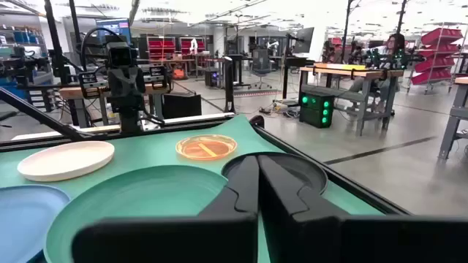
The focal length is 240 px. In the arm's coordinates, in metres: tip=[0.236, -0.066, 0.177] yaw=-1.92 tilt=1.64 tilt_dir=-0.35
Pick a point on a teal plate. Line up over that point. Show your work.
Teal plate: pixel (131, 201)
Going straight down, the gripper lands: below the image
Error right in the image ≈ -0.184 m
Error up in the image ≈ 0.248 m
Image right, in the arm's axes = (cos(yaw), sin(yaw)) = (cos(-1.92), sin(-1.92)) = (-0.342, -0.940)
Image up, in the arm's axes = (-sin(yaw), cos(yaw)) = (0.940, -0.342)
Move = error right × image right + error up × image up = -0.184 × (-0.342, -0.940) + 0.248 × (0.940, -0.342) = (0.296, 0.088) m
Target = tip + move = (0.236, -0.066) + (0.296, 0.088) = (0.532, 0.022) m
Distance to move = √(0.296² + 0.088²) = 0.309 m
Lined up to begin with (within 0.02 m)? 0.309 ≥ 0.02, so no
